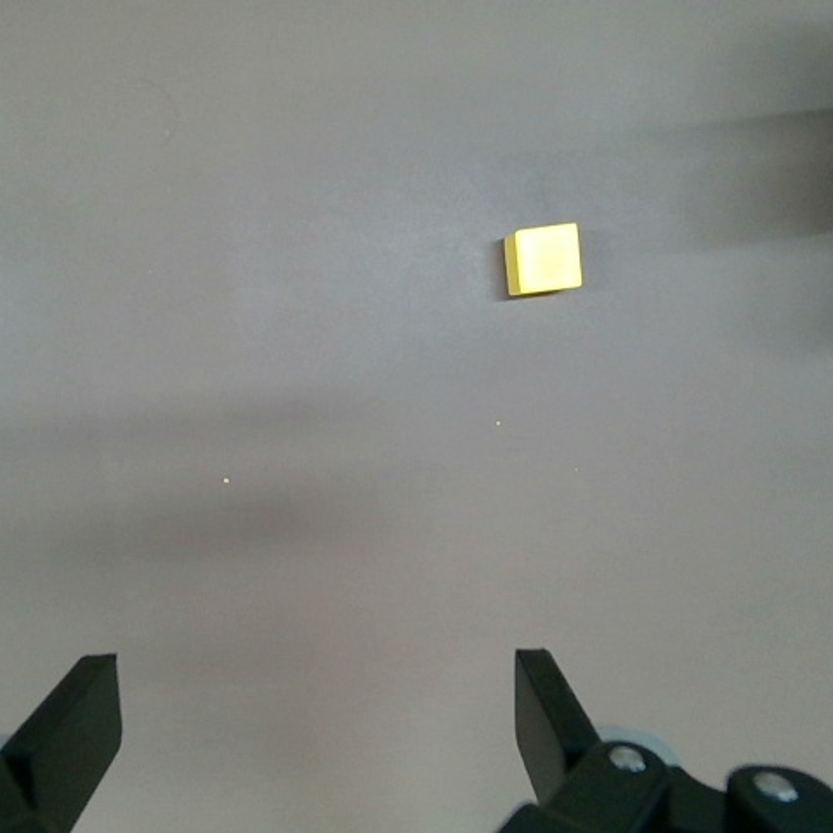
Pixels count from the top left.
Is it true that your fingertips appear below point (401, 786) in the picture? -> no
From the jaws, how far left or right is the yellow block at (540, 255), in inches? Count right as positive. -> 6.1
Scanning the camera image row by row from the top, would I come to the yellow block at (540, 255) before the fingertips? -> yes
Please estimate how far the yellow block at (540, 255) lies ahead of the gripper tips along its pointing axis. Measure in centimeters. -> 38.0
